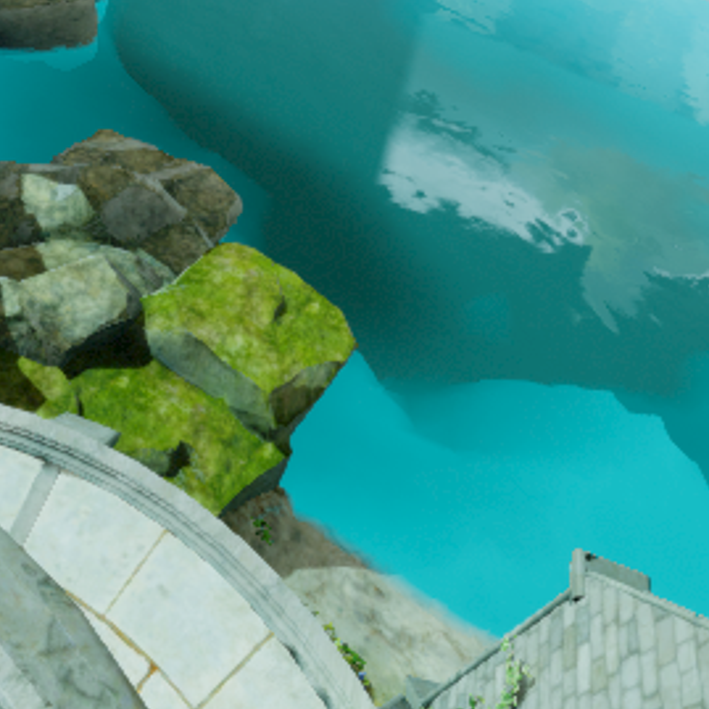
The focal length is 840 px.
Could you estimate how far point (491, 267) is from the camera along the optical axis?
108 feet

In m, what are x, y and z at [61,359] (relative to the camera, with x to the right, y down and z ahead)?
(-4.96, -0.01, 14.29)

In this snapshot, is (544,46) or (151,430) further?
(544,46)

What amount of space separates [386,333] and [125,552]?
60.9 ft

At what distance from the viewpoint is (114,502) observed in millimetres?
11086

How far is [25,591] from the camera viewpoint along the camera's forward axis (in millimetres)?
2442

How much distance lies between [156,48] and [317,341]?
75.0 feet

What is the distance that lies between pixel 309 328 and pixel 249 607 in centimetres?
649

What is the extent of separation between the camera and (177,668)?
10.4m

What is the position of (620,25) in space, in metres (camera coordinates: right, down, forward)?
(12.79, -15.94, 38.93)

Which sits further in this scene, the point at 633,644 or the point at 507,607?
the point at 507,607

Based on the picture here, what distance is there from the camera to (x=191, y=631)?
34.9ft

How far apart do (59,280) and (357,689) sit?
27.7 ft

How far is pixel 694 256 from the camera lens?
35.4 m

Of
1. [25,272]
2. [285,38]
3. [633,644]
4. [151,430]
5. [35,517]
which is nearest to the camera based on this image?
[633,644]

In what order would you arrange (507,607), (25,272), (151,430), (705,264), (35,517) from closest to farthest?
(35,517), (151,430), (25,272), (507,607), (705,264)

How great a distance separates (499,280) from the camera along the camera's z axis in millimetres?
32307

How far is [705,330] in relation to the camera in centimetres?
3416

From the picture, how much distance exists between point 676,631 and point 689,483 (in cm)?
1430

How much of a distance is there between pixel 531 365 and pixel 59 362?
18.0 metres

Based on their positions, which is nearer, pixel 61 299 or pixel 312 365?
pixel 61 299

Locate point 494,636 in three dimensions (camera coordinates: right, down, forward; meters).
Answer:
(2.58, 5.09, 17.84)

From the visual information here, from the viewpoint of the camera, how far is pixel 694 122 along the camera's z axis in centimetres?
3831
